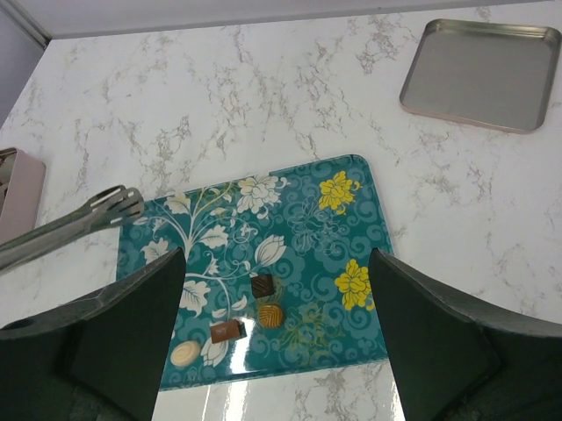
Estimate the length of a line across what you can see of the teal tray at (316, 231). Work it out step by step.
True size ≈ 26.7 cm
Edges: (236, 179), (279, 375)
Apparent size = √((279 − 236)² + (375 − 179)²) = 201 px
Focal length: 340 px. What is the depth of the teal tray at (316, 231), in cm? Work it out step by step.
Distance = focal length × true size / apparent size = 340 × 26.7 / 201 = 45.2 cm
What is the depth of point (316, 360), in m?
0.394
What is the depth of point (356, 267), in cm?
42.4
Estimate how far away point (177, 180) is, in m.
0.547
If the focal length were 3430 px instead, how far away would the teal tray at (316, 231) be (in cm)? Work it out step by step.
Distance = focal length × true size / apparent size = 3430 × 26.7 / 201 = 455.6 cm
